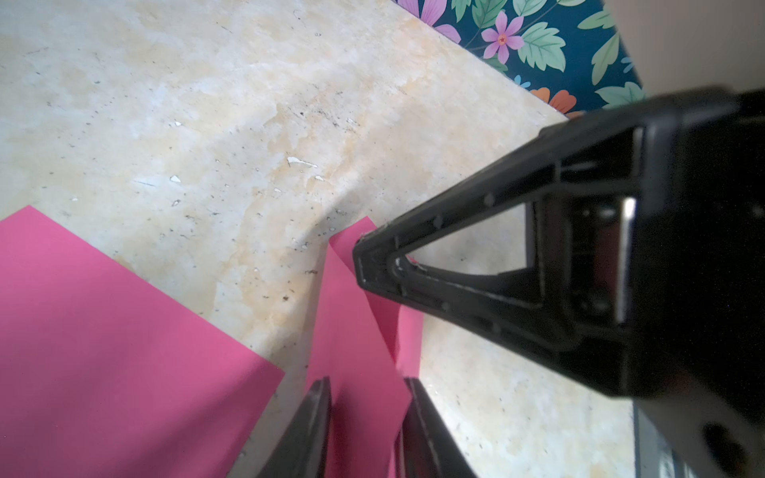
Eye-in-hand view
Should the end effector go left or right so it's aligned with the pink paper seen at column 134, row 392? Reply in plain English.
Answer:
In the photo, the pink paper seen at column 134, row 392 is found to the left of the gripper.
